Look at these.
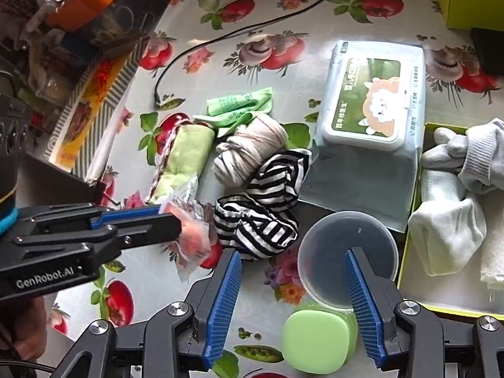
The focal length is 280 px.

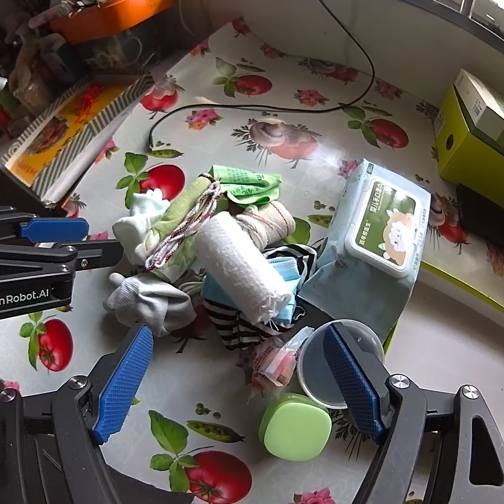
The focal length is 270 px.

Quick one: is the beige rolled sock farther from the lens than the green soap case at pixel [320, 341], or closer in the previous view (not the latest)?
farther
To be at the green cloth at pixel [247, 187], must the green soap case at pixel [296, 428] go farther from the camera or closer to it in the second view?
farther
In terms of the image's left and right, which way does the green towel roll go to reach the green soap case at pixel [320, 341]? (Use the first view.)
right
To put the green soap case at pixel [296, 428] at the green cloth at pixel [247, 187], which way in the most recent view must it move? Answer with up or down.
up
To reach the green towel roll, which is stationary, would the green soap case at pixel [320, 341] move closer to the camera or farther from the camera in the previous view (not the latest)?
farther
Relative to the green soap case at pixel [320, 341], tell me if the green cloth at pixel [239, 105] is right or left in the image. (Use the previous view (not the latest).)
left
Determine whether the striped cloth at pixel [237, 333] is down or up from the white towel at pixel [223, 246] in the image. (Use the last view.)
down
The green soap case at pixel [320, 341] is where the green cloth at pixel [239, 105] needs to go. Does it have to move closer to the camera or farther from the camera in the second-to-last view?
closer
